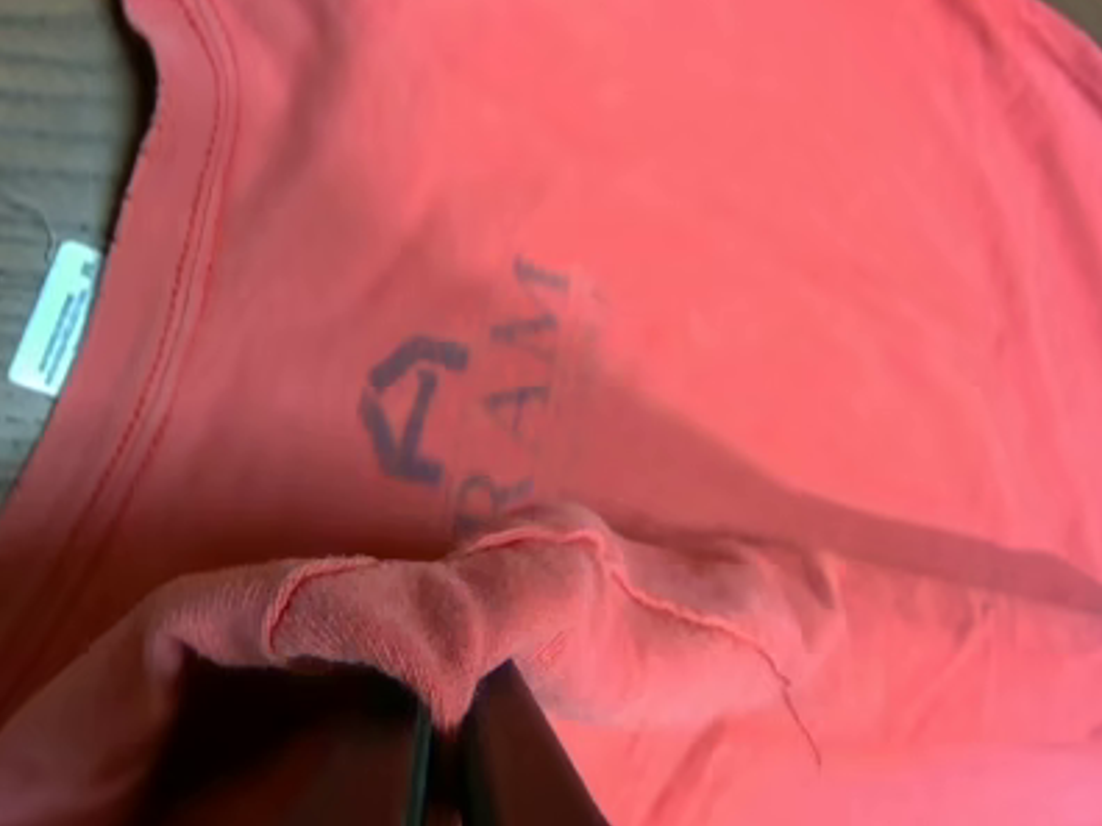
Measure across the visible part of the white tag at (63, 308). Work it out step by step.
Physical size ≈ 3.2 cm
Opposite edges: (32, 387), (88, 248)
Size in the image = √((88 - 32)² + (387 - 248)²) = 150 px
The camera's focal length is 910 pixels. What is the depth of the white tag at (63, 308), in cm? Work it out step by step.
Depth = focal length × physical size / size in the image = 910 × 3.2 / 150 = 19.4 cm
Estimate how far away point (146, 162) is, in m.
0.200
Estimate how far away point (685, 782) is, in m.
0.256
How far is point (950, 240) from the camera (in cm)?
33.0
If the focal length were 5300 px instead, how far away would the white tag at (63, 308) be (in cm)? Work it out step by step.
Depth = focal length × physical size / size in the image = 5300 × 3.2 / 150 = 113.1 cm
